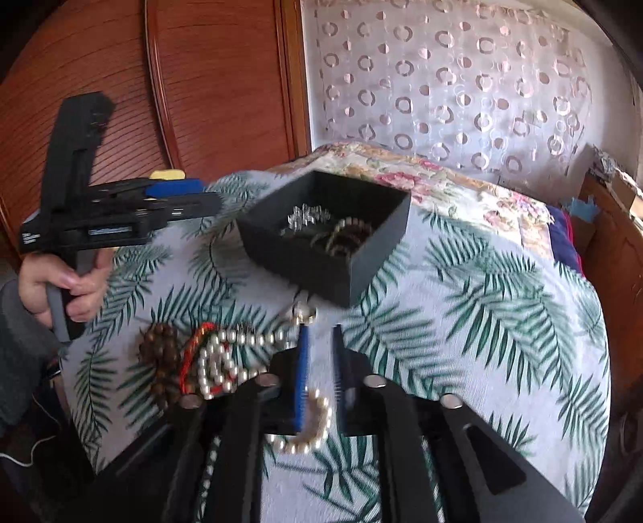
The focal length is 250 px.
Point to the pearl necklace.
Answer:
[228,362]

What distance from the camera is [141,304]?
0.744 ft

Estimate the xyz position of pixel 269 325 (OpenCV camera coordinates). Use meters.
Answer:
(-0.043, 0.046, 0.203)

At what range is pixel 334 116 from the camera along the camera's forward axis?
1.948 metres

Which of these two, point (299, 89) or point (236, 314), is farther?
point (299, 89)

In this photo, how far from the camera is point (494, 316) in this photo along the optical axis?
0.607ft

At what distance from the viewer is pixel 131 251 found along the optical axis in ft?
1.014

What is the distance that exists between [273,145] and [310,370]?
4.216 feet

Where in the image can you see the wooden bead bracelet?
[160,362]

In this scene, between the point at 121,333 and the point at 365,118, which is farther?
the point at 365,118

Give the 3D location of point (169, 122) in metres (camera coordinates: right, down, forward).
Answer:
(-0.558, -0.552, 0.666)

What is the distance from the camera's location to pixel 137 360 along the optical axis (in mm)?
177

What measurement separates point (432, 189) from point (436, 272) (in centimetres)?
93.1

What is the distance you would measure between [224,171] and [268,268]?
0.958 metres

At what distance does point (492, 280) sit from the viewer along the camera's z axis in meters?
0.215

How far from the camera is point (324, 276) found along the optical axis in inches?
7.63

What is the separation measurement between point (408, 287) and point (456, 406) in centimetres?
16.4

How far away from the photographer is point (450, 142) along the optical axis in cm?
157.0

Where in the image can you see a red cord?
(189, 354)

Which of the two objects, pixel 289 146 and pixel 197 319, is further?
pixel 289 146

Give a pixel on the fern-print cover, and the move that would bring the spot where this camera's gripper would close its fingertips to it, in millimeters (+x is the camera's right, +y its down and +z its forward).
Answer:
[461, 322], offset (121, 7, 57)
